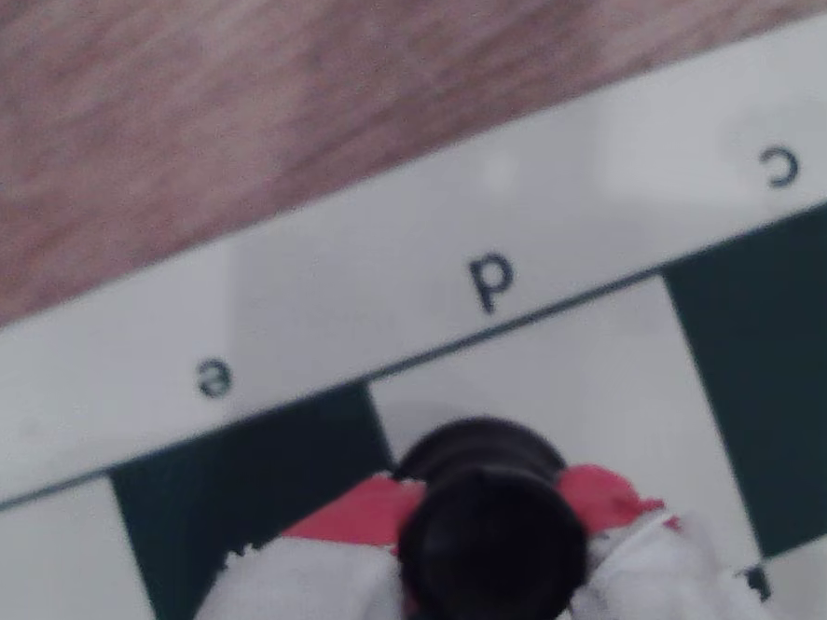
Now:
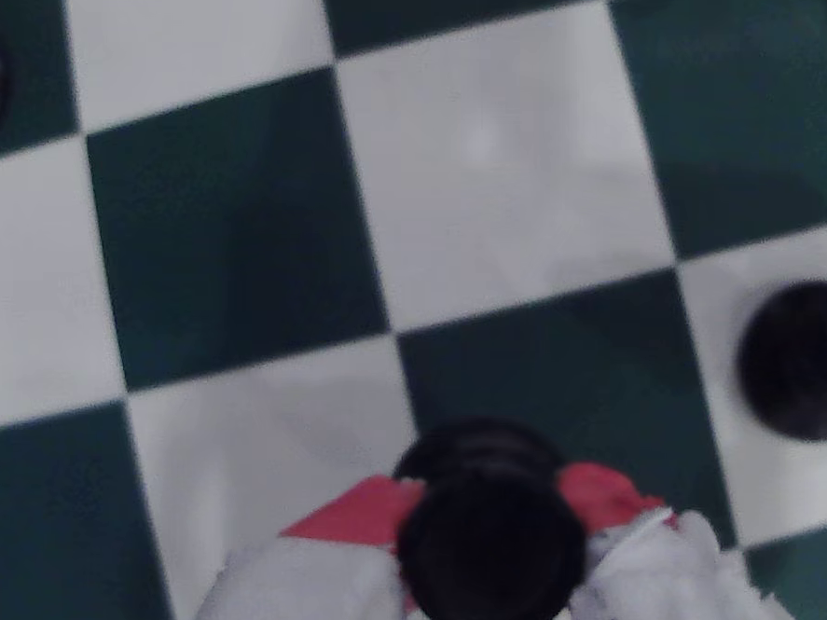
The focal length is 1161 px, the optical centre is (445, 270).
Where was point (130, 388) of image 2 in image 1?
out of view
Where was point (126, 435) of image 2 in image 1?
out of view
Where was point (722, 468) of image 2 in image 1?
out of view
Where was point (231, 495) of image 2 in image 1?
out of view
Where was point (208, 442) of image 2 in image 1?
out of view
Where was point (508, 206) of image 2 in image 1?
out of view
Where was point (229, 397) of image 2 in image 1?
out of view
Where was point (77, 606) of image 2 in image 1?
out of view
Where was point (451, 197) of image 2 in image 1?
out of view
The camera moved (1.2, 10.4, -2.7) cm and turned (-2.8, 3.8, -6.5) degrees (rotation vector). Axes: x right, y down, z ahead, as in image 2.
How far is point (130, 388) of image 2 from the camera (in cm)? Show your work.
Same point in image 1: out of view, so can't triangulate
Estimated depth ~ 14.9 cm
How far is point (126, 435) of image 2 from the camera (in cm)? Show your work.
Same point in image 1: out of view, so can't triangulate
Estimated depth ~ 14.8 cm
